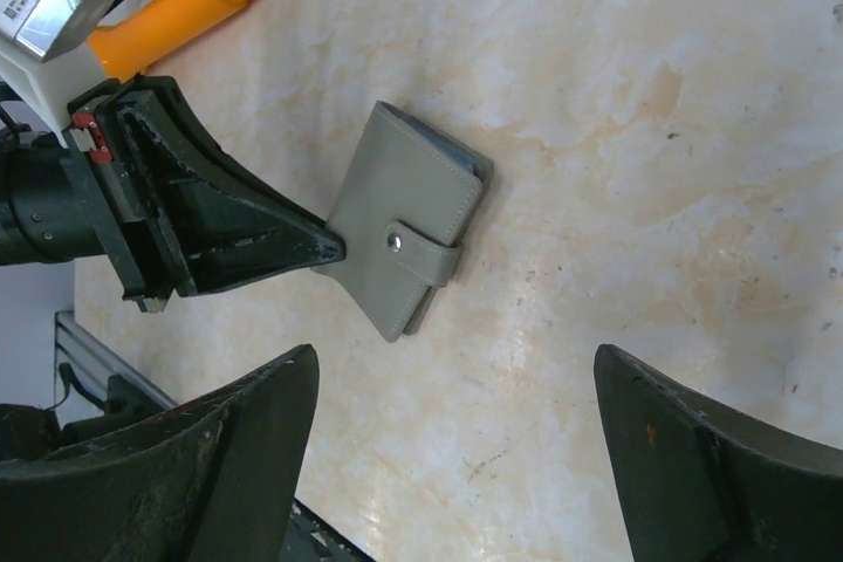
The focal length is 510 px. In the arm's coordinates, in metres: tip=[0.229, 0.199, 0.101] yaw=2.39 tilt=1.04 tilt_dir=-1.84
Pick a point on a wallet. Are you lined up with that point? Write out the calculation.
Wallet: at (416, 182)
Where the gripper would land, going straight down: (584, 333)
Gap right in the picture ≈ -0.081 m
Gap up in the picture ≈ 0.072 m
Picture right, in the arm's axes = (cos(yaw), sin(yaw)) = (cos(2.39), sin(2.39)) = (-0.731, 0.683)
Picture up, in the arm's axes = (-sin(yaw), cos(yaw)) = (-0.683, -0.731)
Move = gap right * picture right + gap up * picture up = -0.081 * (-0.731, 0.683) + 0.072 * (-0.683, -0.731) = (0.010, -0.108) m
New position = tip + move = (0.229, 0.199) + (0.010, -0.108) = (0.239, 0.091) m
Length of the move = sqrt(0.010^2 + (-0.108)^2) = 0.108 m
Lined up (within 0.02 m)? 0.108 >= 0.02, so no
